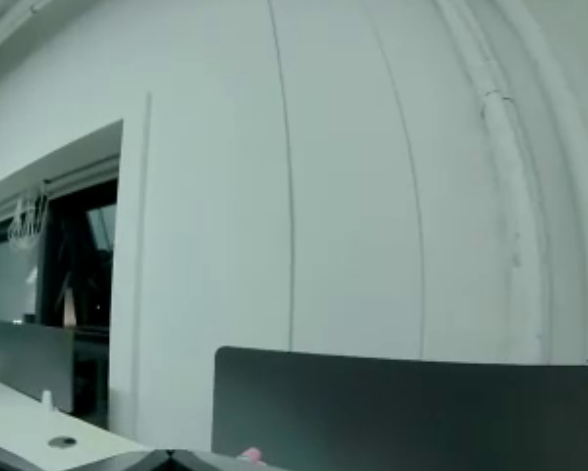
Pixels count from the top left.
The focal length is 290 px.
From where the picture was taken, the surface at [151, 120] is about 93.6 centimeters away.
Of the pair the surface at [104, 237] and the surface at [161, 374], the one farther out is the surface at [104, 237].
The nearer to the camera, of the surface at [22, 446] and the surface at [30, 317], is the surface at [22, 446].
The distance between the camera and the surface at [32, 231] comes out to 119.4 centimeters.
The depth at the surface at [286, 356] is 43.7 centimeters.
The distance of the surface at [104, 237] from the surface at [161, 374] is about 101.8 centimeters.
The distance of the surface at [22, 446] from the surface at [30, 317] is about 131.1 centimeters.
